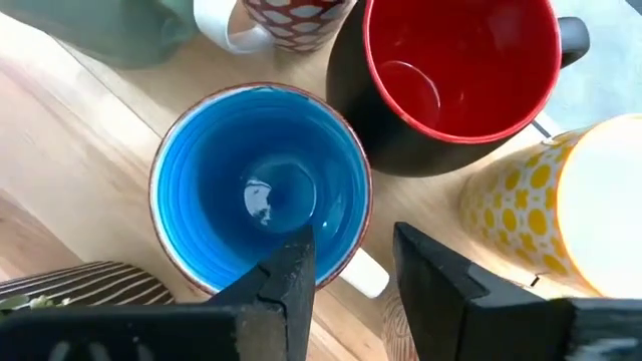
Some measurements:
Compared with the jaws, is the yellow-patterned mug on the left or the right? right
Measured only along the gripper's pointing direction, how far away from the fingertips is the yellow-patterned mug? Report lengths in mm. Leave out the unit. 29
